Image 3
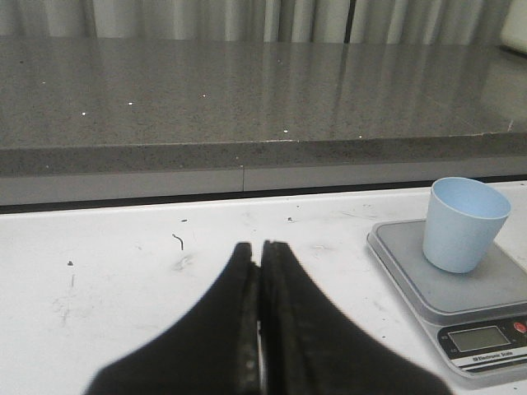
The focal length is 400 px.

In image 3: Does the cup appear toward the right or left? right
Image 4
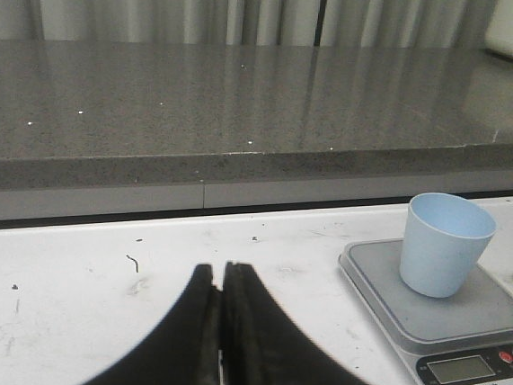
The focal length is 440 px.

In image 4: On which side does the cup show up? right
